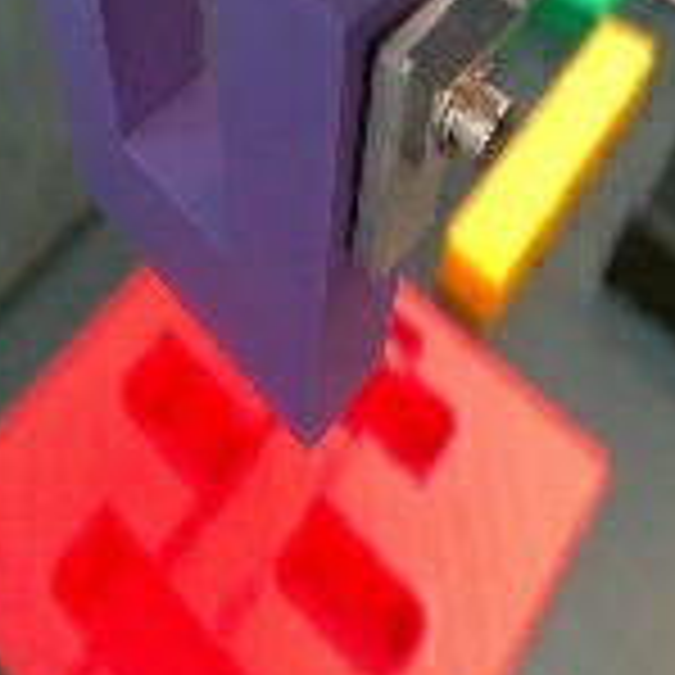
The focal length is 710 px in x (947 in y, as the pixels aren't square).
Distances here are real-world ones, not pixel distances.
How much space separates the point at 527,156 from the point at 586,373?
0.344ft

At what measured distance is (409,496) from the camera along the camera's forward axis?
0.330 metres

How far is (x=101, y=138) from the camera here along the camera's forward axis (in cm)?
18.5

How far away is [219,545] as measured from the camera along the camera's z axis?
0.325m

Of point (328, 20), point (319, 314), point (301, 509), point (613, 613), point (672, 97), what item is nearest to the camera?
point (328, 20)

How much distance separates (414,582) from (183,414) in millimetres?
142

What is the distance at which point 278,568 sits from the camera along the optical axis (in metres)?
0.327

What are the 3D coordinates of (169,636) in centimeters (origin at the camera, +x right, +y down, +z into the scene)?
(-7.5, 9.9, 31.2)

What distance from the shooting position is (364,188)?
0.127m

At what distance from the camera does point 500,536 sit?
1.063 feet

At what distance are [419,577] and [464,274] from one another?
15.3 centimetres

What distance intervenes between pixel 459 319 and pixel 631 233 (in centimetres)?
10.3

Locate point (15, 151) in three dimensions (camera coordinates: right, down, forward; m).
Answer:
(-0.199, -0.086, 0.421)

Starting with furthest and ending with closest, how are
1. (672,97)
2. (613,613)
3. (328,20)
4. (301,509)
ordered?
(672,97) > (613,613) > (301,509) > (328,20)

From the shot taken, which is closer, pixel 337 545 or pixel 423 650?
pixel 423 650

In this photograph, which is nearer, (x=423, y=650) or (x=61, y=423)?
(x=423, y=650)

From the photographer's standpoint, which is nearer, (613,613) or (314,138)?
(314,138)

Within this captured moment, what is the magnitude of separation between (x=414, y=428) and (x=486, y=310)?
0.269 feet

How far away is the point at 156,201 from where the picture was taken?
0.586 ft

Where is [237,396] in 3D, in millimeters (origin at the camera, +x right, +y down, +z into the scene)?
(-49, 21, 346)

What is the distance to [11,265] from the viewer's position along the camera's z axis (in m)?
0.424

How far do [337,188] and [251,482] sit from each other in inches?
9.04

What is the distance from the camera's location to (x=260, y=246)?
0.150 metres
